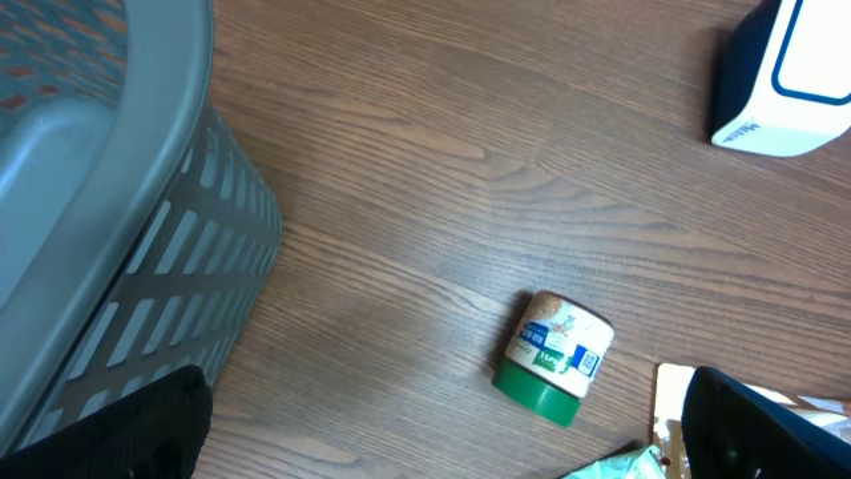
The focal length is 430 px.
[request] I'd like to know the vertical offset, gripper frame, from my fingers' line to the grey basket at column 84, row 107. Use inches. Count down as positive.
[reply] -0.7
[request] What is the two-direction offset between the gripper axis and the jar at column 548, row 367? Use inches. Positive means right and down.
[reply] [3.4, 5.7]
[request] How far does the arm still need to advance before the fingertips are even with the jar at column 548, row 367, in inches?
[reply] 6.5
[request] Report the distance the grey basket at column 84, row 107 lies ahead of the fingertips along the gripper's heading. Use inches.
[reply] 11.1
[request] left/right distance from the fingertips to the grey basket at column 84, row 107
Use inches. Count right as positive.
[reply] -10.8
